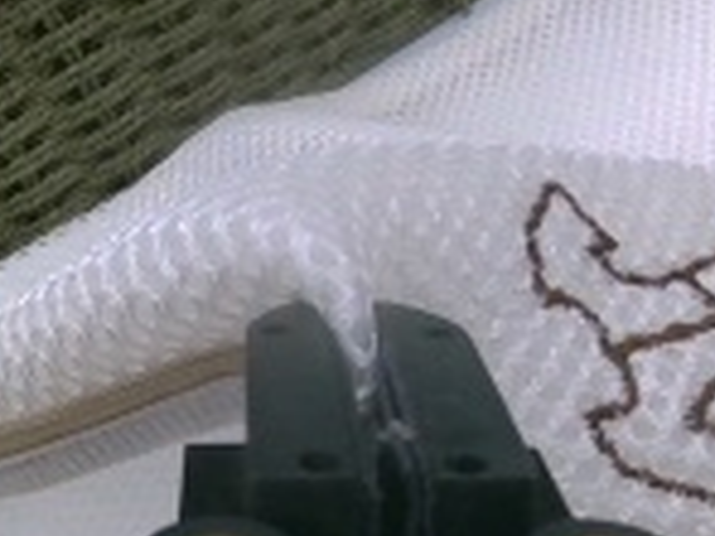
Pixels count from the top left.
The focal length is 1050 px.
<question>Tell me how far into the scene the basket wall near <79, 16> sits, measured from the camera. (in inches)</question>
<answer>It's about 11.0 inches away.</answer>
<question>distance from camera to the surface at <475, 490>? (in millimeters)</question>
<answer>The surface at <475, 490> sits about 82 millimeters away.</answer>
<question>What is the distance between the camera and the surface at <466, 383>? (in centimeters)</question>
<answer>It's 10.0 centimeters away.</answer>
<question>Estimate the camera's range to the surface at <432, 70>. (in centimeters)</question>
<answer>The depth is 33.0 centimeters.</answer>
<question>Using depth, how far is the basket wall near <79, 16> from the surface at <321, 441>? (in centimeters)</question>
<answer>Just about 22.1 centimeters.</answer>
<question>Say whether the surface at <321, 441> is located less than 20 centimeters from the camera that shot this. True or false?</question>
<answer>True.</answer>
